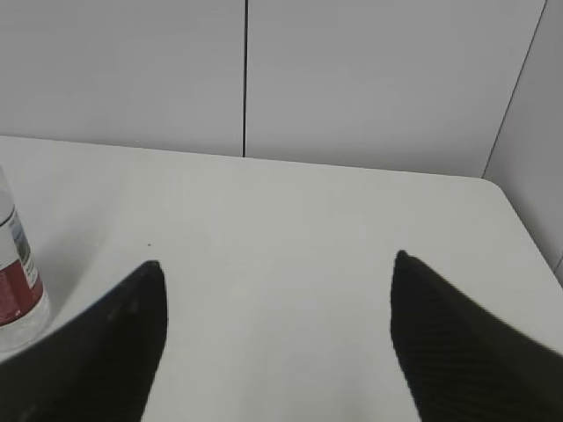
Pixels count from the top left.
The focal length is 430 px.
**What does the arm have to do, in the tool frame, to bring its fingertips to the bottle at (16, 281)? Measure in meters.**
0.199 to the left, 0.125 down, 0.182 forward

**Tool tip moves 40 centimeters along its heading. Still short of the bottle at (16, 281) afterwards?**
no

